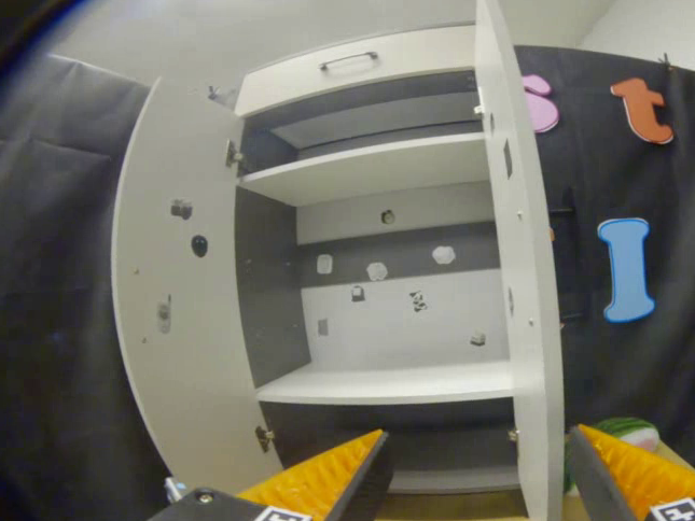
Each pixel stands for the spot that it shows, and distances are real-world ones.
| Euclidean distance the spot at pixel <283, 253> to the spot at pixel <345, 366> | 30.9 cm |
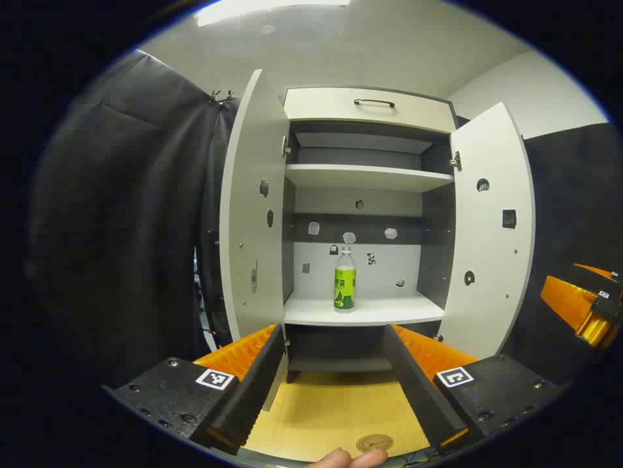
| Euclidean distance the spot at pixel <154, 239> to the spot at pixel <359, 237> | 73.4 cm |
